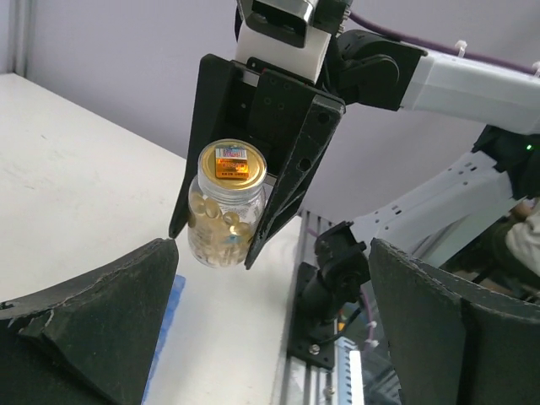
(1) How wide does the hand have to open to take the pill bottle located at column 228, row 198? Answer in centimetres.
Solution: 4.6
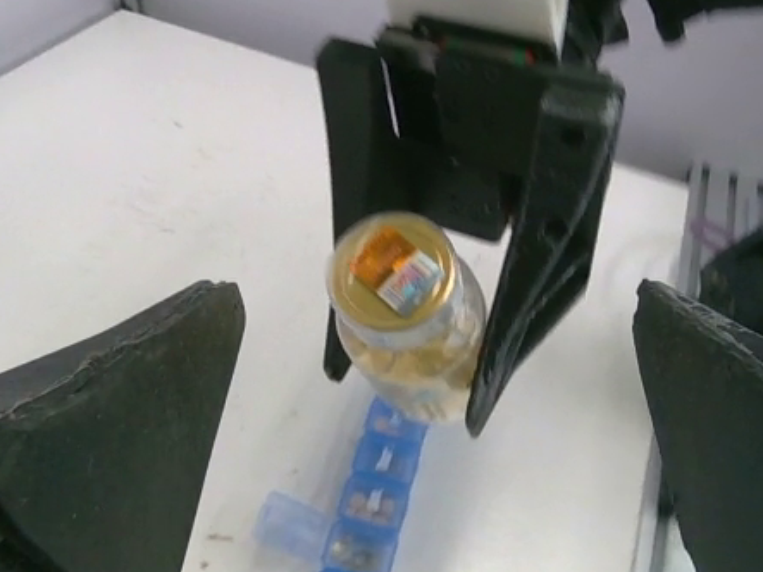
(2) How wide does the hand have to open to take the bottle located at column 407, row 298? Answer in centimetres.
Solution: 5.0
